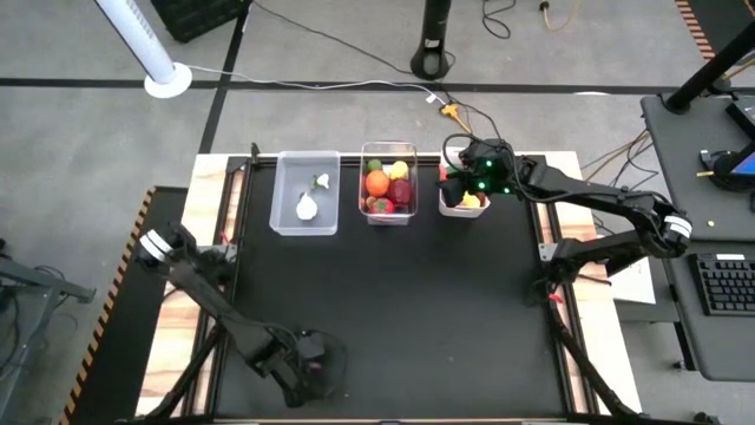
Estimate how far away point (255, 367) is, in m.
0.689
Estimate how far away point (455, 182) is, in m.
0.847
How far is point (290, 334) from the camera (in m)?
0.863
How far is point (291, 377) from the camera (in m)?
0.692
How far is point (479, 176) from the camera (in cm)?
85.3
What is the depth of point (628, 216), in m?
0.682
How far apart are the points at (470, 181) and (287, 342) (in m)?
0.525
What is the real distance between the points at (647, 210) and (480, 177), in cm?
31.7
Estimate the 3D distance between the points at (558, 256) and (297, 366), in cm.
64.5
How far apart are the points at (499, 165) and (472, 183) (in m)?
0.105
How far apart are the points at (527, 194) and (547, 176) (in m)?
0.052
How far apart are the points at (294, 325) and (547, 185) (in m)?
0.633
